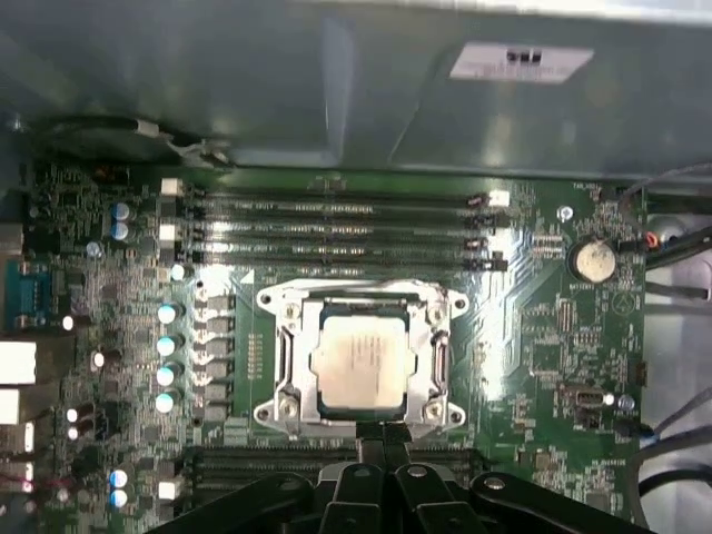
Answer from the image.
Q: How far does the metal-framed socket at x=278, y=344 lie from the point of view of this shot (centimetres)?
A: 21.2 cm
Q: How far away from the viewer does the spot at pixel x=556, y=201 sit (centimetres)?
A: 22.3 cm
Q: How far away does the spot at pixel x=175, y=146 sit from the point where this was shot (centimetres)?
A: 18.9 cm
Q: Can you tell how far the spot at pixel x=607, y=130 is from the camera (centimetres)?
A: 15.3 cm
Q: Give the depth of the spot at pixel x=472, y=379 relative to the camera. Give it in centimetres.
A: 22.1 cm
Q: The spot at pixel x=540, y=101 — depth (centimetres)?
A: 13.1 cm
